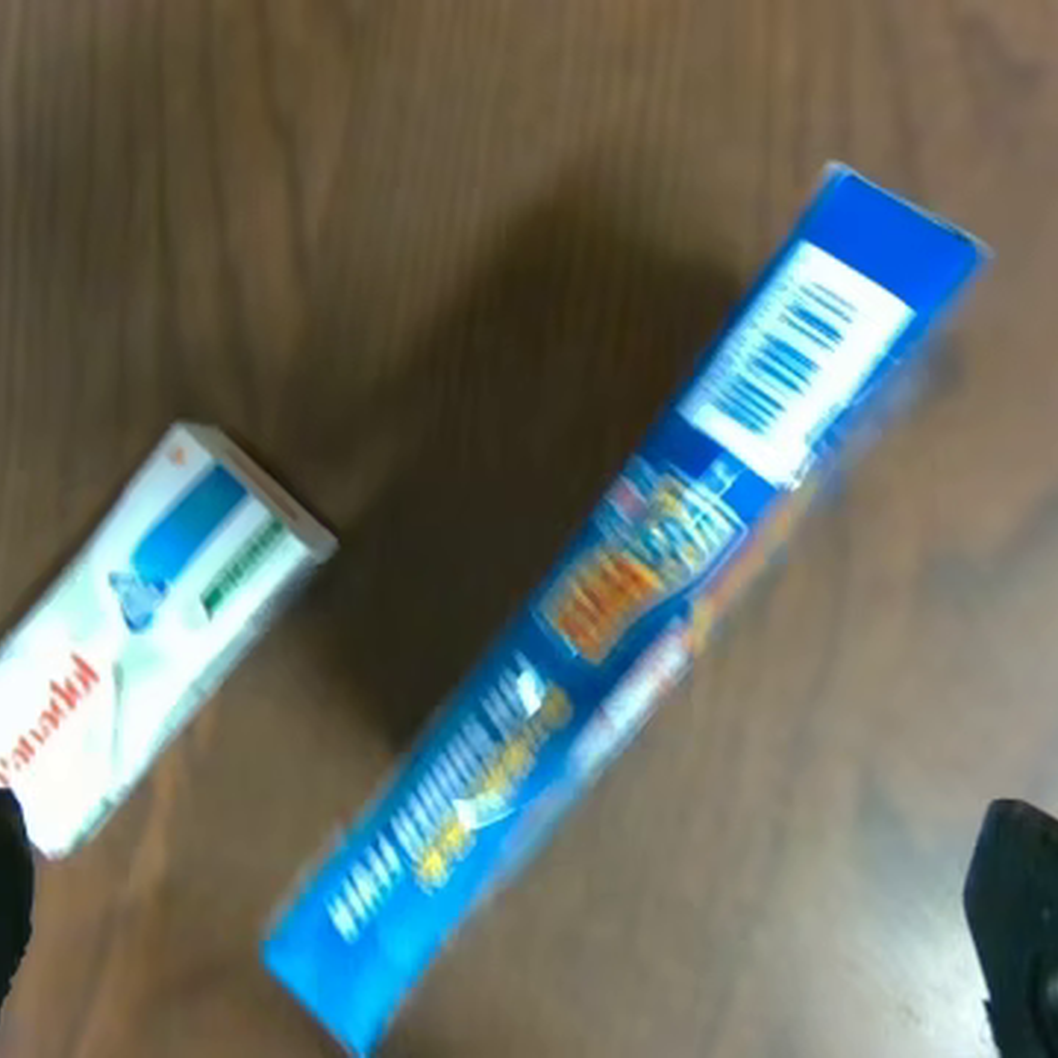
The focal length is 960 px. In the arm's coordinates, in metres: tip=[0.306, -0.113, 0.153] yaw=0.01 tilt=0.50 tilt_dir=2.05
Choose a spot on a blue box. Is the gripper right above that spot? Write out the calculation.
Blue box: pixel (636, 606)
Going straight down, the gripper lands at: (591, 745)
Offset right in the image ≈ 0.007 m
Offset up in the image ≈ 0.023 m
Image right, in the arm's axes = (cos(yaw), sin(yaw)) = (cos(0.01), sin(0.01)) = (1.000, 0.010)
Image up, in the arm's axes = (-sin(yaw), cos(yaw)) = (-0.010, 1.000)
Move = offset right × image right + offset up × image up = 0.007 × (1.000, 0.010) + 0.023 × (-0.010, 1.000) = (0.007, 0.023) m
Target = tip + move = (0.306, -0.113) + (0.007, 0.023) = (0.313, -0.090) m
Distance to move = √(0.007² + 0.023²) = 0.024 m
Lined up (within 0.02 m)? 0.024 ≥ 0.02, so no
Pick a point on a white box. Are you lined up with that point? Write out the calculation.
White box: pixel (139, 633)
Going straight down, the gripper lands at: (591, 745)
Offset right in the image ≈ -0.136 m
Offset up in the image ≈ 0.007 m
Image right, in the arm's axes = (cos(yaw), sin(yaw)) = (cos(0.01), sin(0.01)) = (1.000, 0.010)
Image up, in the arm's axes = (-sin(yaw), cos(yaw)) = (-0.010, 1.000)
Move = offset right × image right + offset up × image up = -0.136 × (1.000, 0.010) + 0.007 × (-0.010, 1.000) = (-0.136, 0.006) m
Target = tip + move = (0.306, -0.113) + (-0.136, 0.006) = (0.170, -0.107) m
Distance to move = √((-0.136)² + 0.006²) = 0.136 m
Lined up (within 0.02 m)? 0.136 ≥ 0.02, so no
